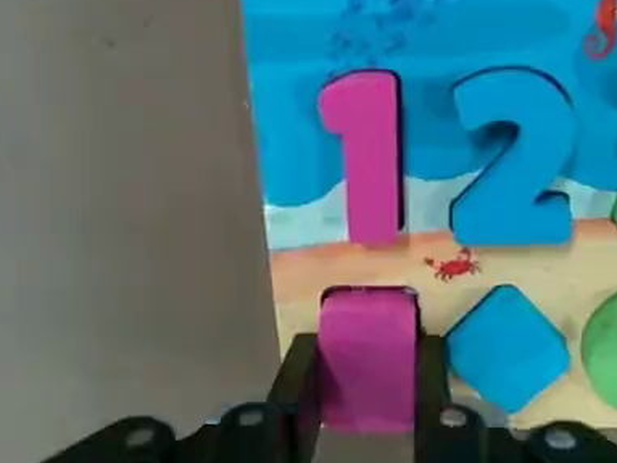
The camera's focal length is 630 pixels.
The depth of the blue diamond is 145 mm.
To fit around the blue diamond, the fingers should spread 27 mm.
